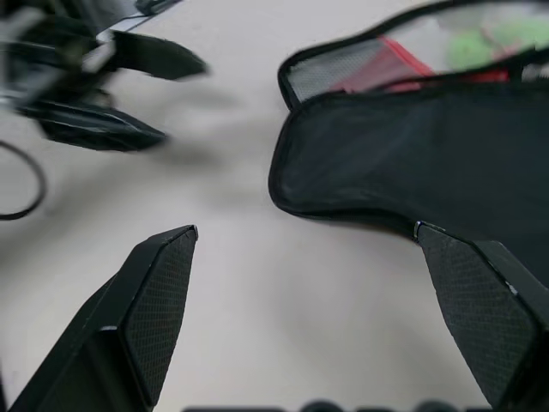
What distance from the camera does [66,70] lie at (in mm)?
200

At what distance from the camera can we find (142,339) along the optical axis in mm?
64

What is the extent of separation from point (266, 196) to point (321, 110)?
0.300 feet

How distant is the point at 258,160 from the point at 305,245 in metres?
0.093

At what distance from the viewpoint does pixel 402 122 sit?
25.5cm

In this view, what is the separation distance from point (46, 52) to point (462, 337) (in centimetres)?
23.8

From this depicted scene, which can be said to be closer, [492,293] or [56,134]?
[492,293]

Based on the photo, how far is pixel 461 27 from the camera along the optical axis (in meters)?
0.325

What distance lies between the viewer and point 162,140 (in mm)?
188

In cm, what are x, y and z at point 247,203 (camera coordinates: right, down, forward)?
(-1.7, -0.2, 25.0)

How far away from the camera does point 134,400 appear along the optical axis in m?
0.066

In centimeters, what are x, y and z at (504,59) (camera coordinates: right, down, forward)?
(17.8, -11.2, 25.6)

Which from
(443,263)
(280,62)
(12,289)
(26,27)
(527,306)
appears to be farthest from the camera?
(280,62)

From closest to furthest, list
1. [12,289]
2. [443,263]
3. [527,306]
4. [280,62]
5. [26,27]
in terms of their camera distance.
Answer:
1. [527,306]
2. [443,263]
3. [26,27]
4. [12,289]
5. [280,62]

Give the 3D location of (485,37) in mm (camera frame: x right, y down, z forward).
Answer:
(191, -151, 300)

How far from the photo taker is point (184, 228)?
3.79 inches

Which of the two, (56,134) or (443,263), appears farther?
(56,134)

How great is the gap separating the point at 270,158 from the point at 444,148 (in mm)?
128

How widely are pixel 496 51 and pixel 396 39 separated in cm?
9.2

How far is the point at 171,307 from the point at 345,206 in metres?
0.156

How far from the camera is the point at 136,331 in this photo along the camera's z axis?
6.2 cm

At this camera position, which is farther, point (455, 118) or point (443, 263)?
point (455, 118)

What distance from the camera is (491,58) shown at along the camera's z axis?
276mm
